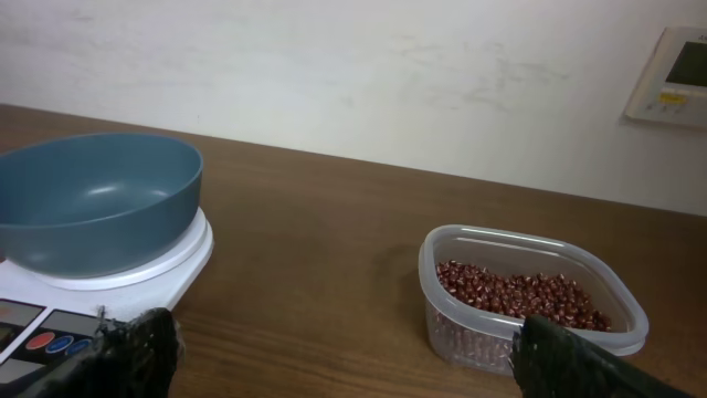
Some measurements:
| the bowl at (99, 189) forward offset from the jaw tips along the approach axis | 10 in |
| fingertip plane to the scale at (50, 304) | 5 in |
| lateral gap from the fingertips to the bowl at (99, 189) | Left 10 in |
